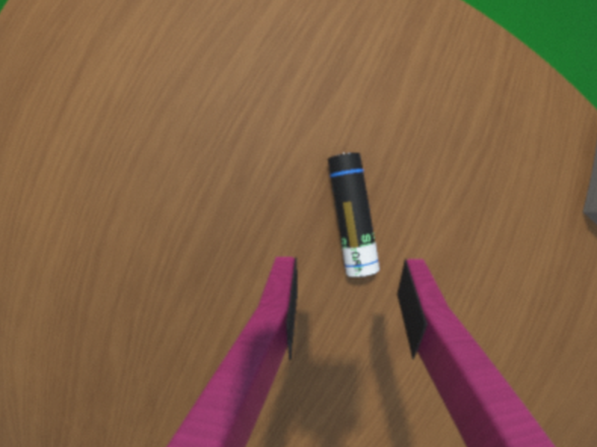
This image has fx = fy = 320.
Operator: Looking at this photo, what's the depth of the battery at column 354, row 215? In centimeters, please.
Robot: 16.0cm
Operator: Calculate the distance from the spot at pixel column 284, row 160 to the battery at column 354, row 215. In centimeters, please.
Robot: 5.1cm
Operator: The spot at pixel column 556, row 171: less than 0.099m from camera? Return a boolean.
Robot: false
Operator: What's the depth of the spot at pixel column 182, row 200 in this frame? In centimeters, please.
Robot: 17.6cm
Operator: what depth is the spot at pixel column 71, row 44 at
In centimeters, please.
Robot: 16.9cm
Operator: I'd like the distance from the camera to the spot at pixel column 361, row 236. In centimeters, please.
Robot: 16.1cm
